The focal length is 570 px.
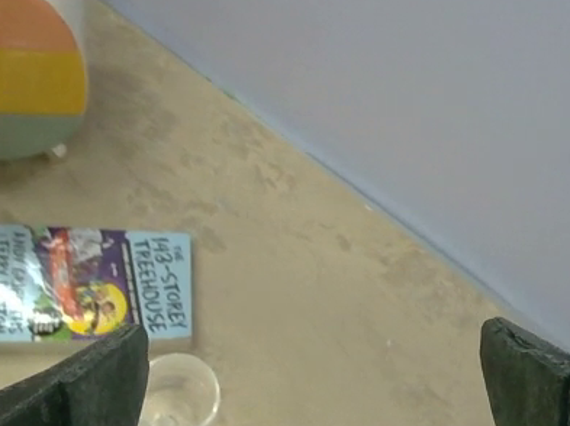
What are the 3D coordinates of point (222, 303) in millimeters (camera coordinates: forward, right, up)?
(622, -68, -99)

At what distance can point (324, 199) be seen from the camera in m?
0.736

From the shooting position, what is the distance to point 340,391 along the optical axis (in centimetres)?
59.7

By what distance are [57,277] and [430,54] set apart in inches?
17.47

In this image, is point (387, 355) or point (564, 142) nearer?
point (564, 142)

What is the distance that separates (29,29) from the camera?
1.656ft

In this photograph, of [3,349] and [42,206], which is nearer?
[3,349]

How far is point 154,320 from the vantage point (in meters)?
0.567

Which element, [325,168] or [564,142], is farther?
[325,168]

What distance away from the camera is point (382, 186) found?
749mm

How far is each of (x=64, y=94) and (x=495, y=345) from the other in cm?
53.1

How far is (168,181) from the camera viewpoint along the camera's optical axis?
2.277ft

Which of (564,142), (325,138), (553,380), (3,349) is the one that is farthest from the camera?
(325,138)

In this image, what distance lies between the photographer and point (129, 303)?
0.574 metres

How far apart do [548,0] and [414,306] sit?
0.356 meters

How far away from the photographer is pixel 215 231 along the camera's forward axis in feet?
2.202

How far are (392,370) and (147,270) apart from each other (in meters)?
0.291

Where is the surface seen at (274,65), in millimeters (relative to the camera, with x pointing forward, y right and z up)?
(739, -12, 184)

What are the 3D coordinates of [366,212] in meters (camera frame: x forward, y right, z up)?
(0.742, 0.106, 0.000)

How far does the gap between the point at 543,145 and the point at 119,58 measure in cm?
54.1

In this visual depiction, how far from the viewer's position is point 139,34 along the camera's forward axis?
0.819 metres

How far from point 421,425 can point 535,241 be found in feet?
0.837

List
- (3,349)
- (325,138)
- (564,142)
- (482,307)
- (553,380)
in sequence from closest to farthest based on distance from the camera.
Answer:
(553,380) < (3,349) < (564,142) < (482,307) < (325,138)
